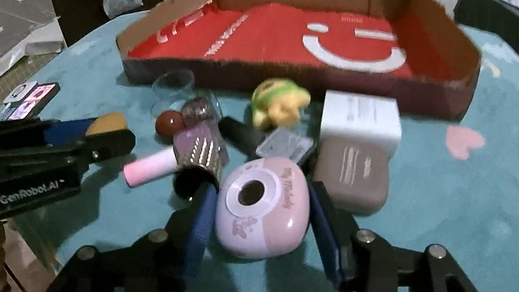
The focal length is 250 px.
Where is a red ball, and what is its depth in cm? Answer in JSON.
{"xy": [170, 123], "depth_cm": 18.8}
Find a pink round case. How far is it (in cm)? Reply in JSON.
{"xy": [262, 216], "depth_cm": 9.9}
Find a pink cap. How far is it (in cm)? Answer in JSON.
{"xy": [148, 167], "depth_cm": 16.5}
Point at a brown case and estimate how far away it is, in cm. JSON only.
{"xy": [353, 176], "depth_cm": 13.8}
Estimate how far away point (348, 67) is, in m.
0.256
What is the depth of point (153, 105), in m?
0.240
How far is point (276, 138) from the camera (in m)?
0.167
